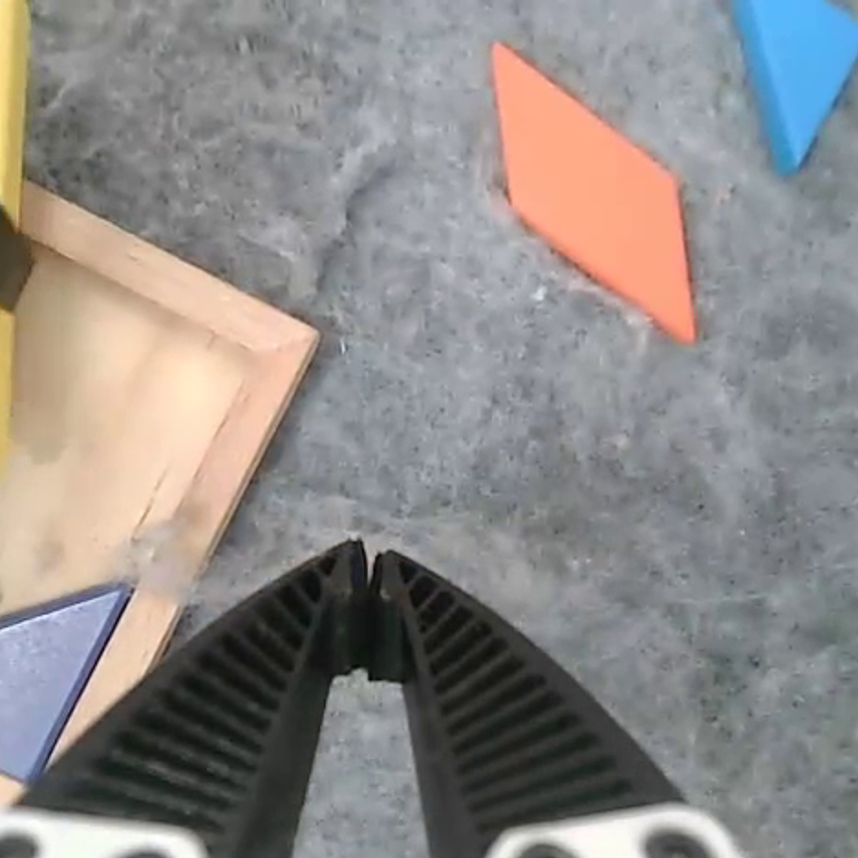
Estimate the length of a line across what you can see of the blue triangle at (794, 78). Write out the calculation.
Real size ≈ 2.4 cm
Opposite edges: (753, 89), (857, 62)
Size in the image = √((857 − 753)² + (89 − 62)²) = 107 px
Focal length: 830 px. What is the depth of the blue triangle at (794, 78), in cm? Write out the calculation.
Depth = focal length × real size / size in the image = 830 × 2.4 / 107 = 18.6 cm
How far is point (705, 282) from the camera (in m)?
0.184
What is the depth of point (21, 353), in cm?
18.1
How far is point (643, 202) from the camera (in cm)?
17.7
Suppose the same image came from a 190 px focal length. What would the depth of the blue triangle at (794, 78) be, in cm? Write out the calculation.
Depth = focal length × real size / size in the image = 190 × 2.4 / 107 = 4.3 cm
